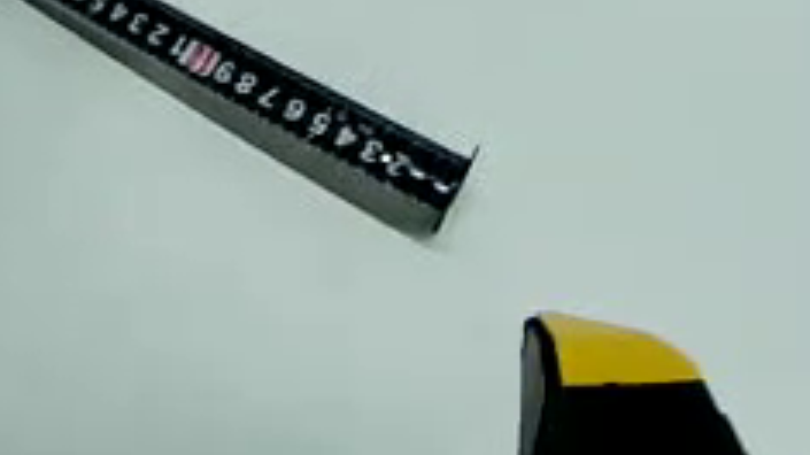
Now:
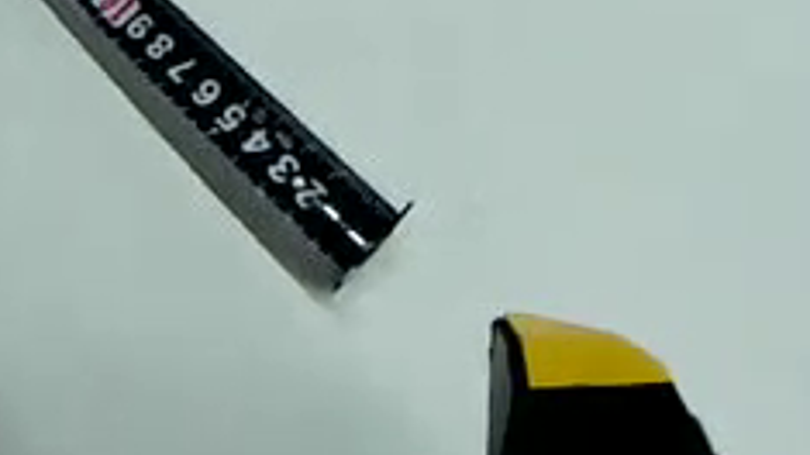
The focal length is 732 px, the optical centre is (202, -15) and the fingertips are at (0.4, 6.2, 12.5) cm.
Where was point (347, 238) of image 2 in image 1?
[434, 189]
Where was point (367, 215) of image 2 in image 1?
[444, 168]
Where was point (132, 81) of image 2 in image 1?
[230, 115]
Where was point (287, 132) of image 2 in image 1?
[367, 123]
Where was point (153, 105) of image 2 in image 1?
[252, 130]
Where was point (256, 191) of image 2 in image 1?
[358, 173]
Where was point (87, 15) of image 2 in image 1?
[179, 73]
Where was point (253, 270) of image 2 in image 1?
[354, 235]
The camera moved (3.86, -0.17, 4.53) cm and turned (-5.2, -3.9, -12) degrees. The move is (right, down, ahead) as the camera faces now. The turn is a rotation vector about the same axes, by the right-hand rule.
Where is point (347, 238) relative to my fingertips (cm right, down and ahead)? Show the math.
Match in image 1: (434, 189)
Lens distortion: too large to triangulate
Estimated depth ≈ 16.7 cm
Right of the camera ≈ 3.5 cm
Down from the camera ≈ 6.1 cm
Offset = (right, down, depth) − fingertips = (3.5, 6.1, 16.7) − (0.4, 6.2, 12.5) = (3.1, -0.1, 4.2) cm
Between the fingers? no
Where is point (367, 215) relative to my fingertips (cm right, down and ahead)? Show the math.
Match in image 1: (444, 168)
Lens distortion: too large to triangulate
Estimated depth ≈ 16.9 cm
Right of the camera ≈ 4.0 cm
Down from the camera ≈ 5.6 cm
Offset = (right, down, depth) − fingertips = (4.0, 5.6, 16.9) − (0.4, 6.2, 12.5) = (3.6, -0.6, 4.4) cm
Between the fingers? no
